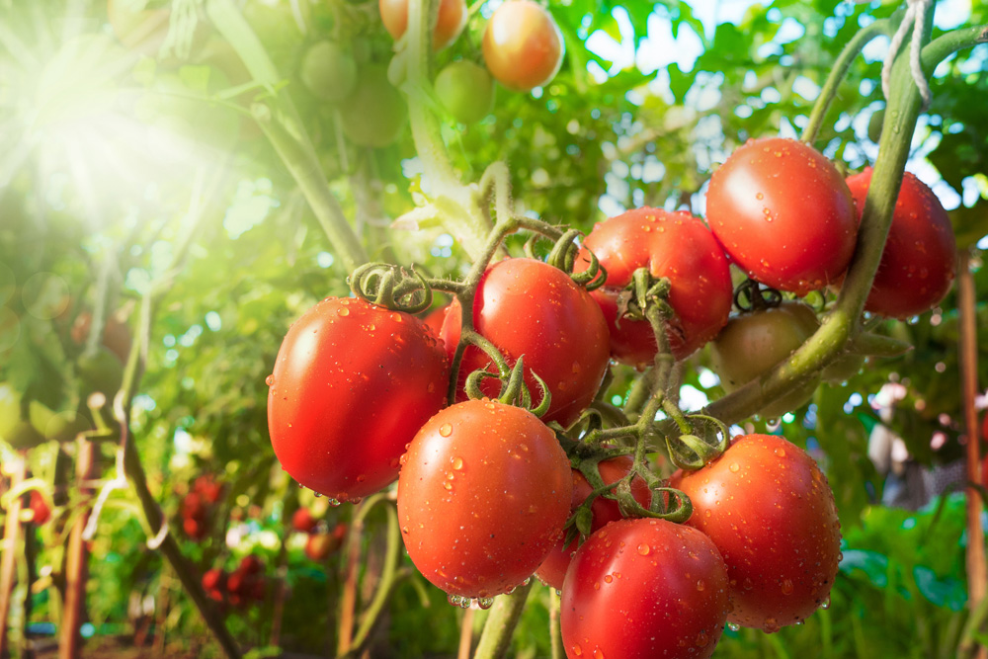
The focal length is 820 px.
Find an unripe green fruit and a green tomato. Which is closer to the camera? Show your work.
Unripe green fruit: pixel (465, 91), depth ≈ 54.1 cm
Green tomato: pixel (764, 350), depth ≈ 35.0 cm
Compare the depths: 35.0 < 54.1
Closer: green tomato
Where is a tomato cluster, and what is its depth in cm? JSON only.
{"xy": [544, 412], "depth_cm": 27.1}
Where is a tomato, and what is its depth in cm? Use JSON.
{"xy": [353, 394], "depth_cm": 27.8}
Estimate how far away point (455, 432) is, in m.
0.255
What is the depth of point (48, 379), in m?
0.709
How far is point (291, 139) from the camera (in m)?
0.442
